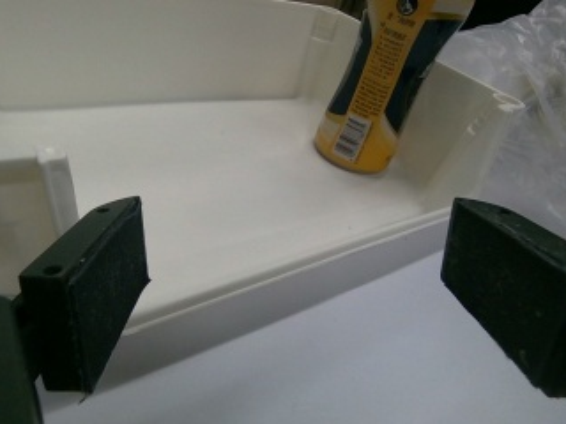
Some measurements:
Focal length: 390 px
(1) Could you check which is nearer to the camera, the surface at (345,212) or the surface at (207,281)?
Solution: The surface at (207,281).
(2) Between the surface at (326,156) and the surface at (207,281), what's the distance?
Solution: 6.5 in.
(3) Does the surface at (117,126) lie farther from the camera than the surface at (434,348)?
Solution: Yes.
